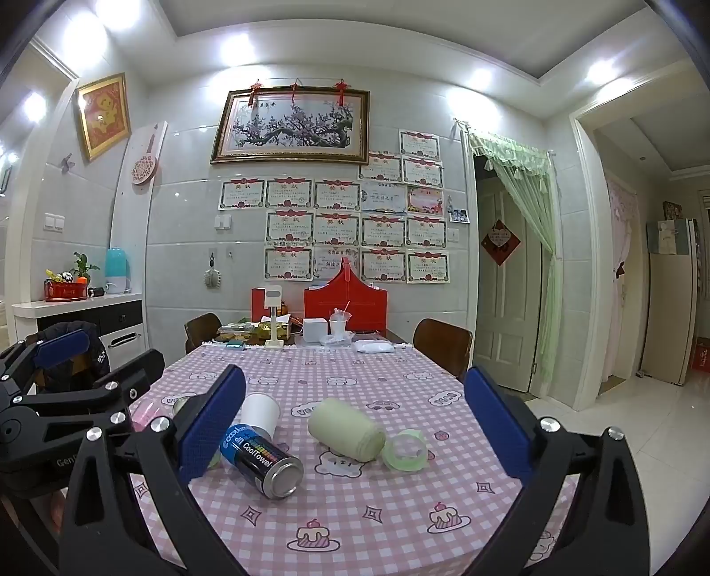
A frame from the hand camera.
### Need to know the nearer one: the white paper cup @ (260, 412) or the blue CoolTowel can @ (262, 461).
the blue CoolTowel can

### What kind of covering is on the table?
It's a pink and white checked tablecloth printed with cakes and clouds.

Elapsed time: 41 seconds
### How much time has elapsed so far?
41 seconds

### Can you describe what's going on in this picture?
A robot's dark gripper jaws with blue pads reach over a dining table in a bright, tiled home. A few items, including a can lying on its side and a pale green cylinder, sit near the front of the table. Behind it, the wall holds rows of certificates below a large framed picture of a blossoming tree.

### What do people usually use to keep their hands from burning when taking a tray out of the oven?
Oven mitts

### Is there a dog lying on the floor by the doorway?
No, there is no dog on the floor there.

